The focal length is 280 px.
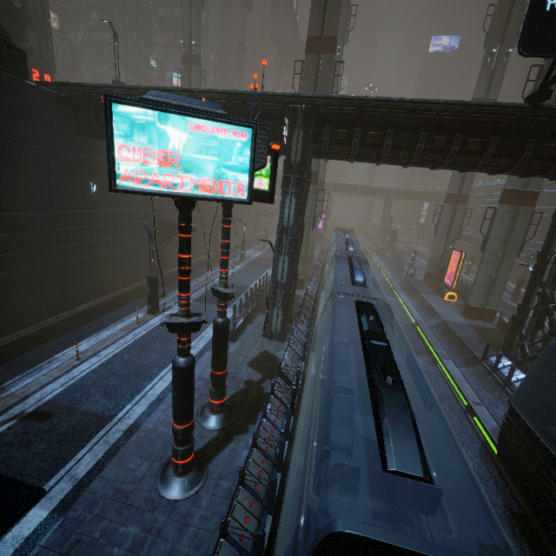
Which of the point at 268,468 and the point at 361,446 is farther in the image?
the point at 268,468

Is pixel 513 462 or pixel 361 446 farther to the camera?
pixel 513 462

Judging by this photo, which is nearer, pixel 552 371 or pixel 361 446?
pixel 361 446

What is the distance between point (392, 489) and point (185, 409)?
16.3 ft

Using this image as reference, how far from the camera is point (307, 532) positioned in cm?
586

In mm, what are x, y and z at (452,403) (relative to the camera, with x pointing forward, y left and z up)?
(14117, -8845, -6375)

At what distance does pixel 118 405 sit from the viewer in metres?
10.4

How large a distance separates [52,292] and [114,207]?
7.06 meters

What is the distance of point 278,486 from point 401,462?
5998 mm

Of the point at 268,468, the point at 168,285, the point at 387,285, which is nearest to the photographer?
the point at 268,468

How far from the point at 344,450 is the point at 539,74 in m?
26.0

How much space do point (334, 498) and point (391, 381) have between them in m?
2.21

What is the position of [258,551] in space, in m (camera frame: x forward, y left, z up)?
(5.98, 0.42, -5.88)

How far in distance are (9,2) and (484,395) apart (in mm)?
39636

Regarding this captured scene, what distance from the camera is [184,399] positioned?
7.08 meters

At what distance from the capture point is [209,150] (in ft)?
17.1

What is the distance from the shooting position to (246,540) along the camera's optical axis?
252 inches

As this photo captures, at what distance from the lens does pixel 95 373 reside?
38.9 ft

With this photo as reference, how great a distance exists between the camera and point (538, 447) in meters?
8.07

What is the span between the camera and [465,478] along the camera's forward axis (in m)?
10.2

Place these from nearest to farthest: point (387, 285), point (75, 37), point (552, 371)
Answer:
point (552, 371), point (387, 285), point (75, 37)

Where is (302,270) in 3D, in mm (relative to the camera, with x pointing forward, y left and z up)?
(24672, -2197, 655)

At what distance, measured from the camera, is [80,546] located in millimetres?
6316
